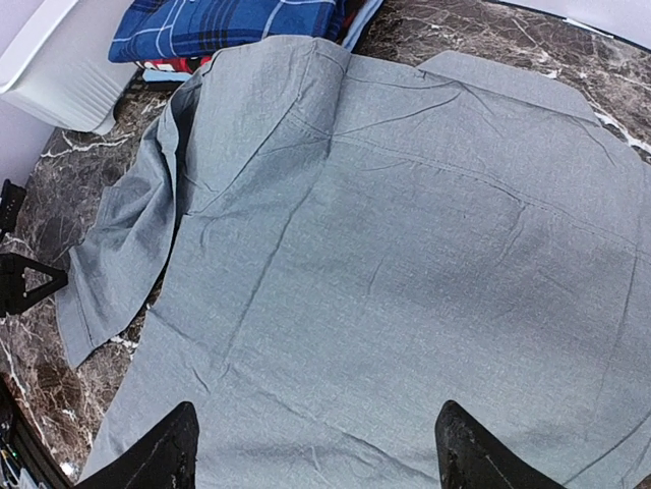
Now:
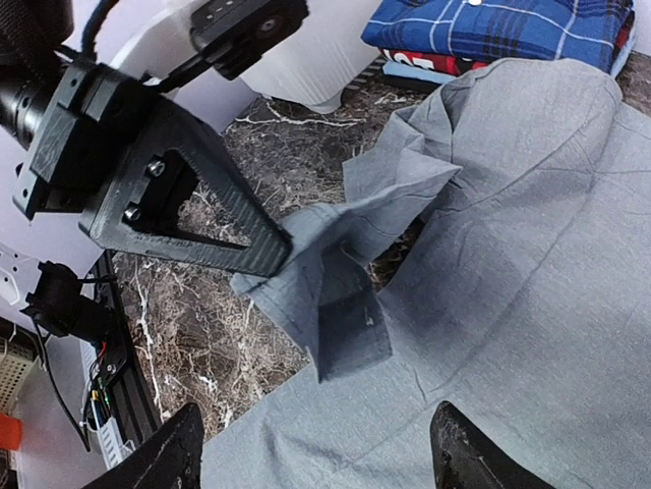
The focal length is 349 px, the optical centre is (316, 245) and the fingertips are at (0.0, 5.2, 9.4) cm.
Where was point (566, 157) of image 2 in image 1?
[285, 135]
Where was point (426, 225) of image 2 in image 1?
[178, 233]
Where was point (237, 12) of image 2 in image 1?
out of view
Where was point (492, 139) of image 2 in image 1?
[217, 134]
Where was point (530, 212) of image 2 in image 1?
[265, 195]
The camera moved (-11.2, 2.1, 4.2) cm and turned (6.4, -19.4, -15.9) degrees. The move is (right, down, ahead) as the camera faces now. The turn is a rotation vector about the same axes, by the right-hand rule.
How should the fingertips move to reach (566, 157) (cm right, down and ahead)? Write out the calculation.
Same point in image 1: (285, 135)
Lens distortion: too large to triangulate
Depth by eye ≈ 22.1 cm
Right of the camera ≈ 19.8 cm
Down from the camera ≈ -6.9 cm
Offset = (right, down, depth) - fingertips = (19.8, -6.9, 22.1) - (0.0, 5.2, 9.4) = (19.8, -12.1, 12.7) cm
Would closing now pinch that exact spot? no
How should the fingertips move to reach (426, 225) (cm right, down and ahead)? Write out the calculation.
Same point in image 1: (178, 233)
Lens distortion: too large to triangulate
Depth by eye ≈ 28.8 cm
Right of the camera ≈ 9.4 cm
Down from the camera ≈ -1.7 cm
Offset = (right, down, depth) - fingertips = (9.4, -1.7, 28.8) - (0.0, 5.2, 9.4) = (9.4, -6.9, 19.4) cm
Would closing now pinch that exact spot? no
